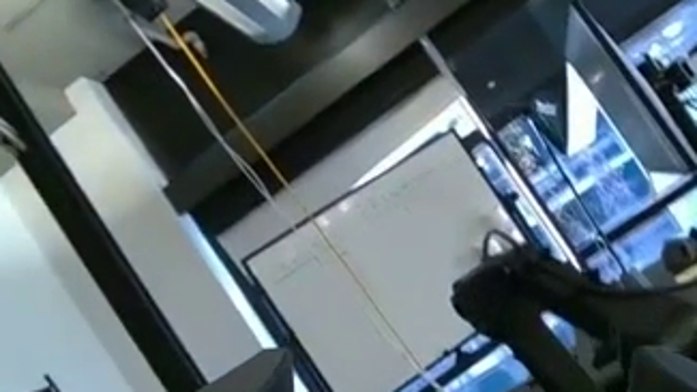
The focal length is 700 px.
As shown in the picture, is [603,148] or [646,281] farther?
[603,148]

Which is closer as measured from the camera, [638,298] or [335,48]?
[638,298]

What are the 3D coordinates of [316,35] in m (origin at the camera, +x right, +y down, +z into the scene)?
(-0.151, -0.810, 3.663)

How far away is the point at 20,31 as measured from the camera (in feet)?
10.705

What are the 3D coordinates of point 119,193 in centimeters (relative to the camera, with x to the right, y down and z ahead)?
(-115.6, -0.2, 366.9)

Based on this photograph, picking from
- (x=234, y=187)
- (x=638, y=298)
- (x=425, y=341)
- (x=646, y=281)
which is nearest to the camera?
(x=638, y=298)

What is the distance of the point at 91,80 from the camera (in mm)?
3825

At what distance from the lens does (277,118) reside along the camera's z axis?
3638 millimetres

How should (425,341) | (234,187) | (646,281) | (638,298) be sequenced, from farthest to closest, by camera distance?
(234,187), (425,341), (646,281), (638,298)

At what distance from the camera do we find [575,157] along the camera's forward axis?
340.0cm

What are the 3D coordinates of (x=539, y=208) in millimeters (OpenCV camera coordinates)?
(949, 65, 3396)

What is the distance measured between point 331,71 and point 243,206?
32.47 inches

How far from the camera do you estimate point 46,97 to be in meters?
3.688

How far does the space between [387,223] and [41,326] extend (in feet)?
5.579

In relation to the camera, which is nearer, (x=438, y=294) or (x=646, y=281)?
(x=646, y=281)

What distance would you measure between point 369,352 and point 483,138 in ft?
3.980

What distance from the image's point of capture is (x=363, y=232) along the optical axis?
11.028ft

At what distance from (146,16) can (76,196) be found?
2844 mm

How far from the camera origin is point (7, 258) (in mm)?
3500

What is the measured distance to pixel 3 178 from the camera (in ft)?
12.490

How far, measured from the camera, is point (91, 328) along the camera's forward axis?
3657 millimetres

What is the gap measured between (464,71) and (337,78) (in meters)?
0.645

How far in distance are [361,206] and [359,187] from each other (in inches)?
3.77
